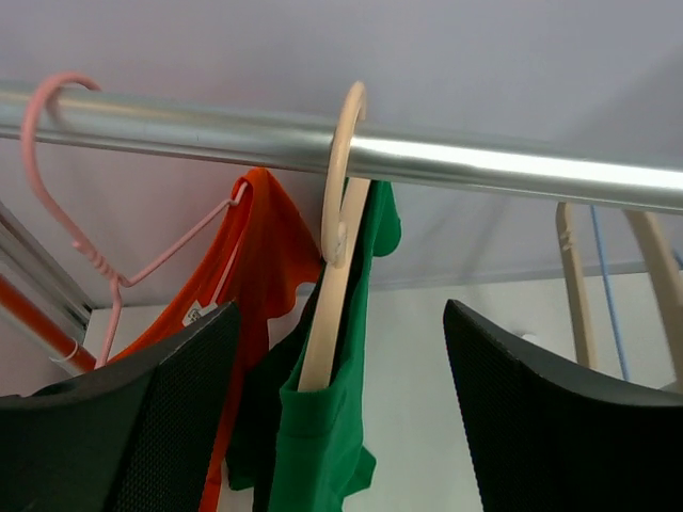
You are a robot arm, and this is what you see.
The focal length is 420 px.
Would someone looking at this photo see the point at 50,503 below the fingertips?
Yes.
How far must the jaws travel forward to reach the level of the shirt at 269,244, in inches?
9.2 inches in the pointing direction.
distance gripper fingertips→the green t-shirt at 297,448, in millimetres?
approx 64 millimetres
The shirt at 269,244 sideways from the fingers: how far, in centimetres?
8.3 centimetres left, approximately.
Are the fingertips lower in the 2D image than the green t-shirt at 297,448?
No.
